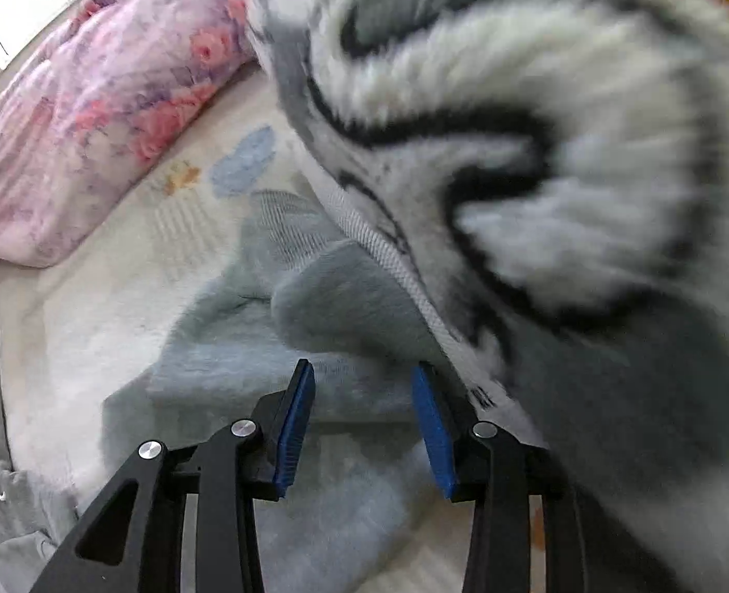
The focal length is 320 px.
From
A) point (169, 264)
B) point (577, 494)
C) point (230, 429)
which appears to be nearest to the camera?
point (577, 494)

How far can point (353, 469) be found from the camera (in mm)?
129

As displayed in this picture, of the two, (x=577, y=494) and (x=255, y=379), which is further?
(x=255, y=379)

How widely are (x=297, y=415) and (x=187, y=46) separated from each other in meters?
0.311

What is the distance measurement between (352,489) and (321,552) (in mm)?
38

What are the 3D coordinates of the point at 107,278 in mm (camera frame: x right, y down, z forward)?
(-210, -13, 198)

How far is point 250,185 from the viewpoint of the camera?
209 mm

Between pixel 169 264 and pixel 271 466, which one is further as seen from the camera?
pixel 169 264

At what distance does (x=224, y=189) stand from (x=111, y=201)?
0.139 m

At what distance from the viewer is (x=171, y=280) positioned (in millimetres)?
189

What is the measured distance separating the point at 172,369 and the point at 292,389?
0.075 m

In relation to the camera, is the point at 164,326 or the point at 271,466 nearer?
the point at 271,466

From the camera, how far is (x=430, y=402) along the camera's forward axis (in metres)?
0.096

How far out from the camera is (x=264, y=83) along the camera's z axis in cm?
26.7

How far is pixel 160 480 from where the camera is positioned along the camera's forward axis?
58 mm

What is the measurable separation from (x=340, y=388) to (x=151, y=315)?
14.8 centimetres

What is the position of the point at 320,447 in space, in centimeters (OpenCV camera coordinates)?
(-2.0, 6.9, 13.3)

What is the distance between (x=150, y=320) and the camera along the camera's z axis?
17.9 cm

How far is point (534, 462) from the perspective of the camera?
0.068 m

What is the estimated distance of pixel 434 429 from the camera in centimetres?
8.7

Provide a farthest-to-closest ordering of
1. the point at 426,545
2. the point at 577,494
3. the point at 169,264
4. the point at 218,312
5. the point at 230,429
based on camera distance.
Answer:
the point at 169,264 > the point at 218,312 > the point at 426,545 > the point at 230,429 > the point at 577,494

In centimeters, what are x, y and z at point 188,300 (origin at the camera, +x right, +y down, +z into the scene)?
(-11.2, 0.3, 18.1)

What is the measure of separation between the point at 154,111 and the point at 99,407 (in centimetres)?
25.1
